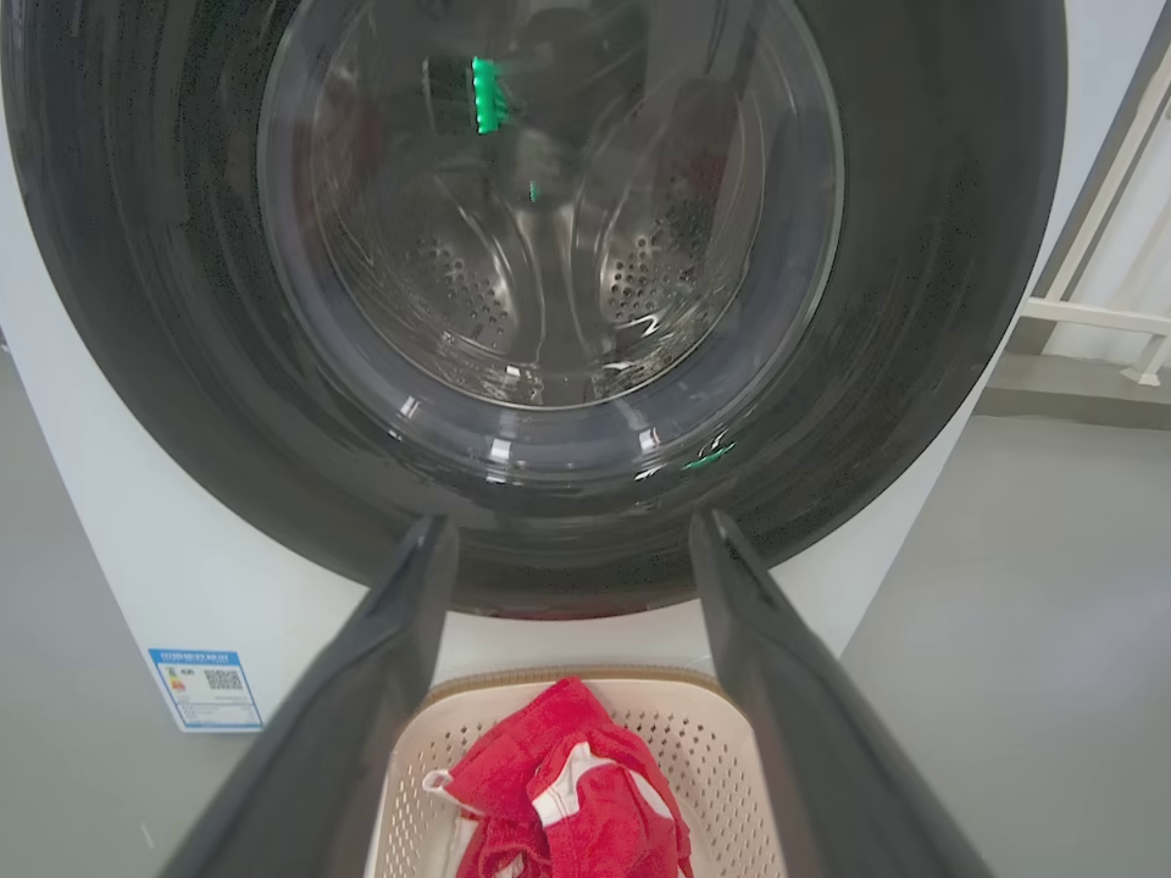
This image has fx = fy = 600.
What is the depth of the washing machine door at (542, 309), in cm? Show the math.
Real span ≈ 47.3 cm
Edges: (67, 309), (1015, 309)
Apparent span = 1015 - 67 = 948 px
Depth = focal length · real span / apparent span = 600 · 47.3 / 948 = 29.9 cm
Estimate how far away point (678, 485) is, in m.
0.387
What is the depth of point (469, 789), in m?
0.395
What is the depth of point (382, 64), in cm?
28.5
